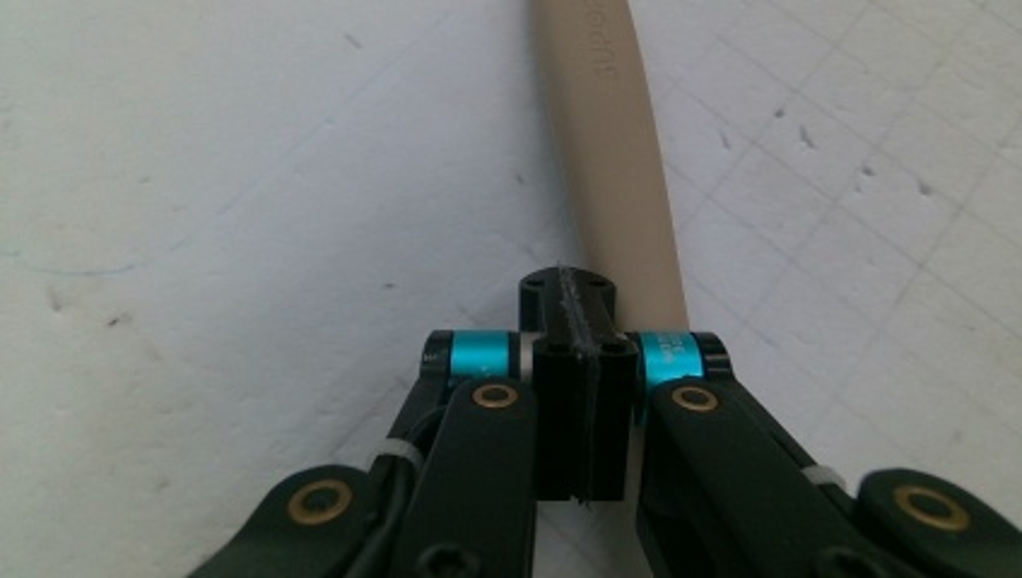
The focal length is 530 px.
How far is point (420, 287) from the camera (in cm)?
11.5
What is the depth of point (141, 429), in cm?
10.4
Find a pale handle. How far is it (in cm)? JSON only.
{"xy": [586, 42], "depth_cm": 9.9}
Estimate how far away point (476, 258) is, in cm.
11.7
